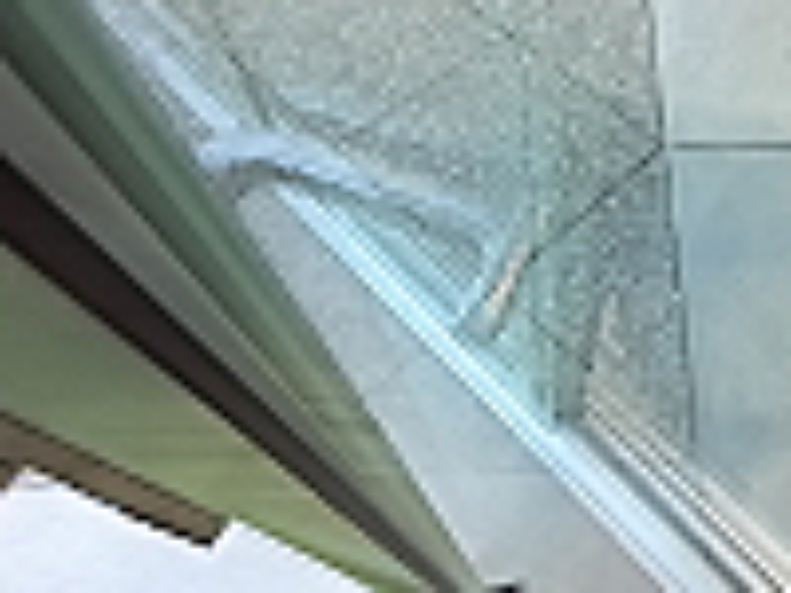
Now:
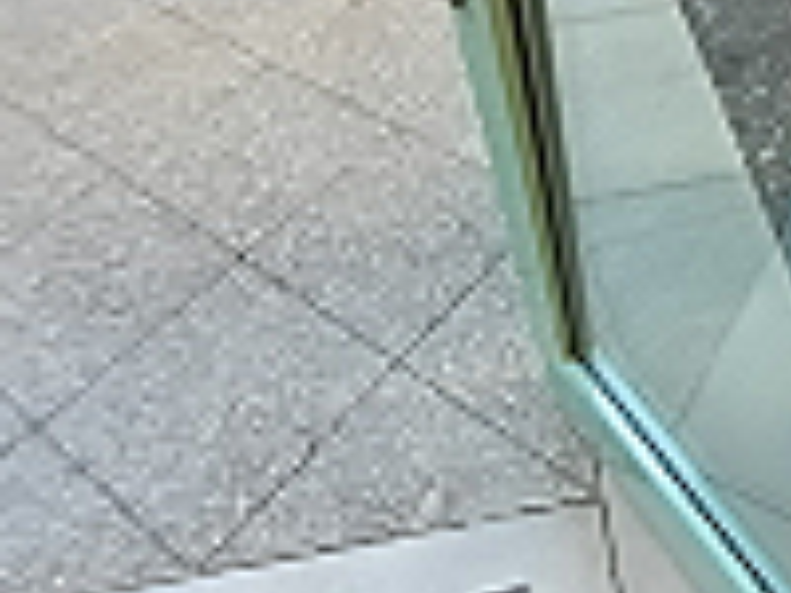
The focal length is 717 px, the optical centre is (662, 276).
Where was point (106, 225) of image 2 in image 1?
hidden
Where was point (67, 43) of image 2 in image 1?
out of view
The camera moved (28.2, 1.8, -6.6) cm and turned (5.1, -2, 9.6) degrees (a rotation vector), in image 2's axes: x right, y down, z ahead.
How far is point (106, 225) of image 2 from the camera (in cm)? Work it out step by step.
Same point in image 1: hidden, so can't triangulate
Depth by eye ≈ 164.9 cm
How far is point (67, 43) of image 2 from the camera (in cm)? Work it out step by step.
Same point in image 1: out of view, so can't triangulate
Depth by eye ≈ 194.2 cm
